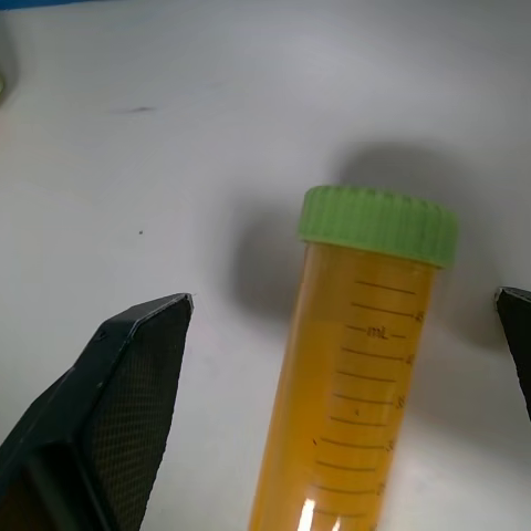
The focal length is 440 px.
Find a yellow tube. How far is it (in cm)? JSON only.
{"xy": [353, 365], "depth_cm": 9.1}
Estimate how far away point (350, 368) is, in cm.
9.1
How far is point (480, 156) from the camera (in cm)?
10.7
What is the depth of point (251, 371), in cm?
11.8
